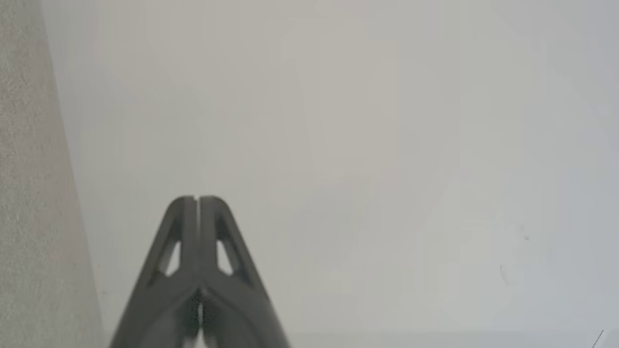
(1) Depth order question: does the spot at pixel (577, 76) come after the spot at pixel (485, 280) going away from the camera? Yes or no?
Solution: no
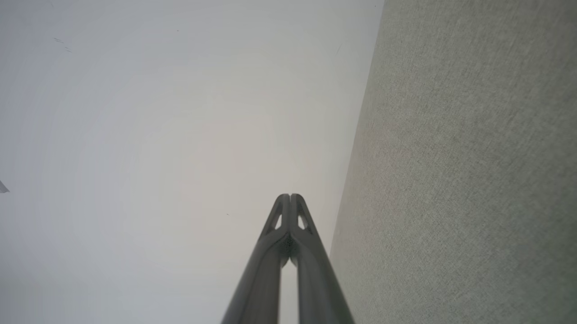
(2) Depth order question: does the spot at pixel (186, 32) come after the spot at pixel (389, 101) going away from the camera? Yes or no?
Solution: yes
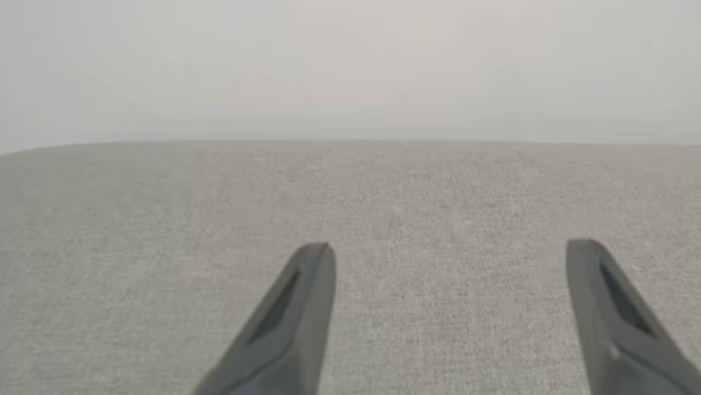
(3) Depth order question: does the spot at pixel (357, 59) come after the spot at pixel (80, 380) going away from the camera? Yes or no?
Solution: yes
